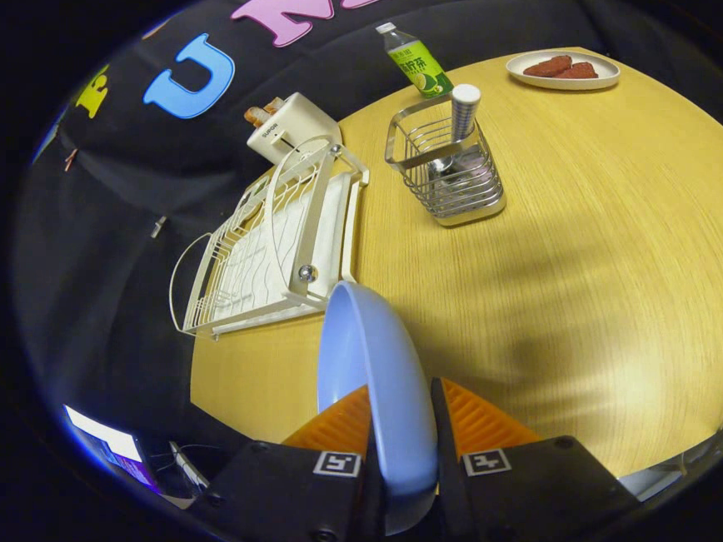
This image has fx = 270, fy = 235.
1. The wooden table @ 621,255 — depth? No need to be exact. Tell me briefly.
Depth: 5 inches.
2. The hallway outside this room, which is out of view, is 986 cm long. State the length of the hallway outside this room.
986 cm
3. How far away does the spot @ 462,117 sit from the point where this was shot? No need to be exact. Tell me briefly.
Approximately 4 inches.
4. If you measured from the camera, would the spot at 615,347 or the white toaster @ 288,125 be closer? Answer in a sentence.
The spot at 615,347 is nearer.
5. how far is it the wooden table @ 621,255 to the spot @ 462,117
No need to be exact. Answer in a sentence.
It comes to 6 inches.
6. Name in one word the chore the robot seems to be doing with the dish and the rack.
Tidying
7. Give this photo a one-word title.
Dishware
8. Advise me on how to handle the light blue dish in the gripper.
Grip it firmly by the rim without squeezing too hard, and keep it clear of the rack while moving it.
